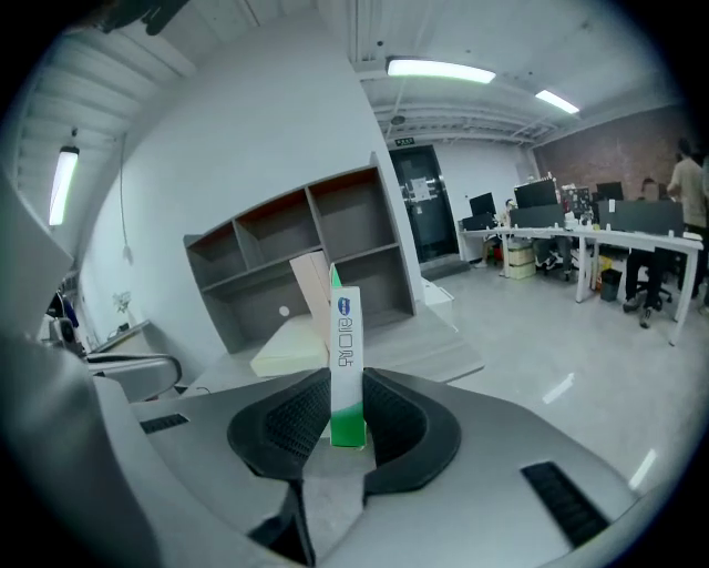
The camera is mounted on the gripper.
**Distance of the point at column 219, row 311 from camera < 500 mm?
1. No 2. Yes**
1

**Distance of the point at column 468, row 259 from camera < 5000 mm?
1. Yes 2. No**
1

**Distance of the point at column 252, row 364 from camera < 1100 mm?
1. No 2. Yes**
2

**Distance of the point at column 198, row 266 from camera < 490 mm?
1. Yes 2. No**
2

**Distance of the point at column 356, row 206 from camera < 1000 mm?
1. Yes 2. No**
1

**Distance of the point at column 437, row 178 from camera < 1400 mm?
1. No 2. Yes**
1

